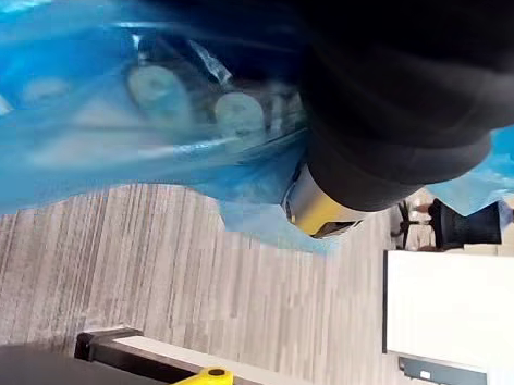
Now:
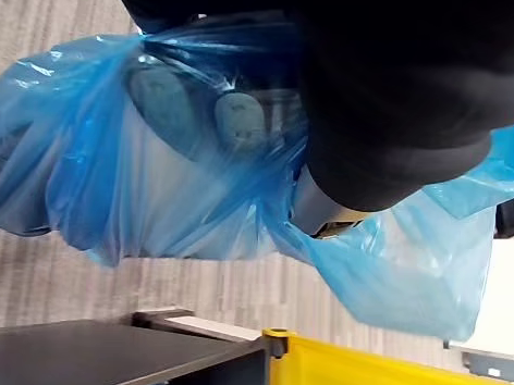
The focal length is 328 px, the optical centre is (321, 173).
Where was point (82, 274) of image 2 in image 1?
[24, 296]
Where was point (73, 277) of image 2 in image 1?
[14, 299]
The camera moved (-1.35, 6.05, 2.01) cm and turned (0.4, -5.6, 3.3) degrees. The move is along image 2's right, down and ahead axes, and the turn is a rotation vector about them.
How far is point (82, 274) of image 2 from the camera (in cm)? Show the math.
Same point in image 1: (24, 296)
Lens distortion: small
With the camera's turn undone = (24, 296) rotated by (-0.4, 5.6, -3.3) degrees = (84, 304)
Disparity in y = 304 - 274 = 30 px
Pixels from centre = 304 - 173 = 131 px
Depth = (focal length * move down - pixels from centre * move ahead) / disparity = (328 * 6.05 - 131 * 2.01) / 30 = (1984.4 - 263.31) / 30 = 1721.09 / 30 = 57.4 cm
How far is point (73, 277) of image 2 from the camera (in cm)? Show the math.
Same point in image 1: (14, 299)
Lens distortion: small
With the camera's turn undone = (14, 299) rotated by (-0.4, 5.6, -3.3) degrees = (75, 307)
Disparity in y = 307 - 277 = 30 px
Pixels from centre = 307 - 173 = 134 px
Depth = (focal length * move down - pixels from centre * move ahead) / disparity = (328 * 6.05 - 134 * 2.01) / 30 = (1984.4 - 269.34) / 30 = 1715.06 / 30 = 57.2 cm
